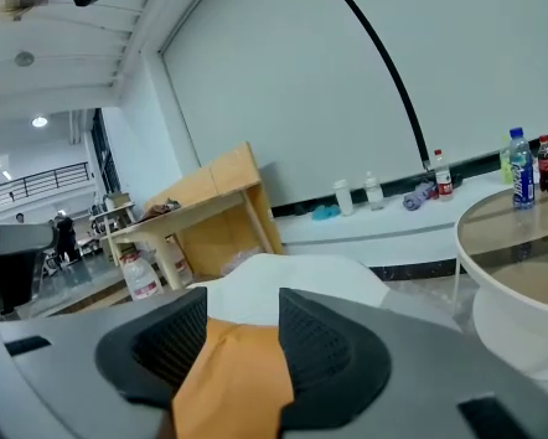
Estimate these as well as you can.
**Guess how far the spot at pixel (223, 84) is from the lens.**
Maybe 121.7 centimeters.

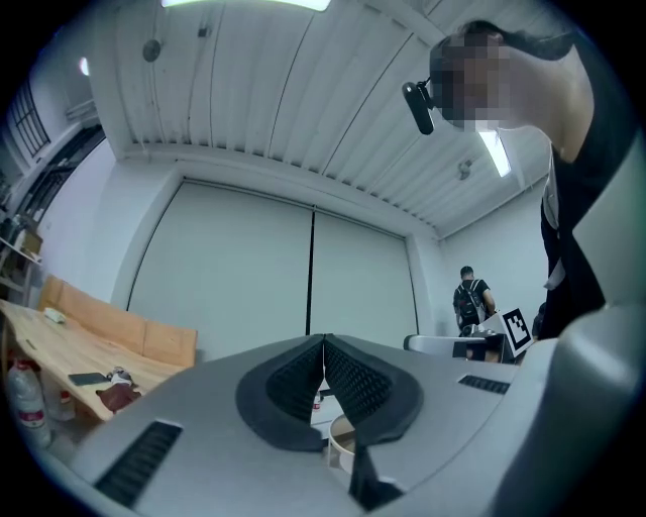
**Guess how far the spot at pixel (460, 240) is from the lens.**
Maybe 221.9 centimeters.

